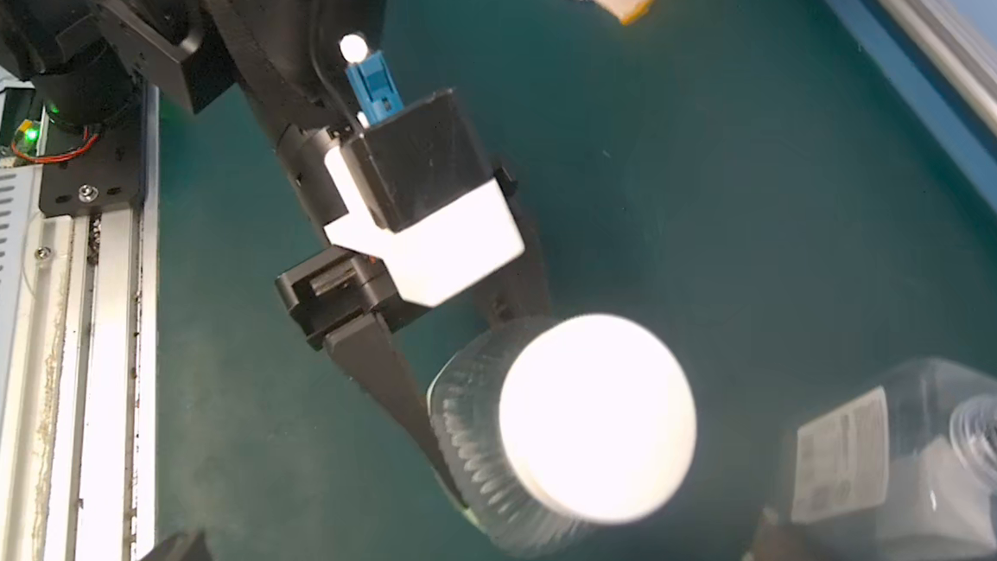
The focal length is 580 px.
Prompt: To end up at the slim bottle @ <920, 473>, should the white cap @ <598, 423> be nudged left or right?
Response: Right

Prompt: I'm curious, is the white cap @ <598, 423> wider than 7cm? (yes/no)
Response: No

Prompt: If the robot picked up the slim bottle and carried it to the white cap @ <598, 423>, would that object end up farther from the camera or closer to it than where it started?
Response: Closer

